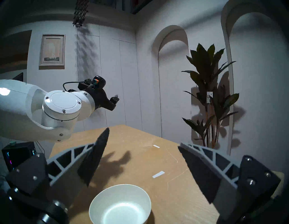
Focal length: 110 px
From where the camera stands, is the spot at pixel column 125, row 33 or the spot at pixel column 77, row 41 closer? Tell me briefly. The spot at pixel column 77, row 41 is nearer the lens.
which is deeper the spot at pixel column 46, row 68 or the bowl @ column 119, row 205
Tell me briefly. The spot at pixel column 46, row 68, it's more distant.
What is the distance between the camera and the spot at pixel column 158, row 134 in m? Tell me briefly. 2.30 meters from the camera.
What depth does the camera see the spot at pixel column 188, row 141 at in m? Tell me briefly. Its depth is about 1.81 meters.
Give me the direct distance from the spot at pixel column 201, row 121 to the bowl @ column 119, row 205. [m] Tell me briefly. That's roughly 1.32 meters.
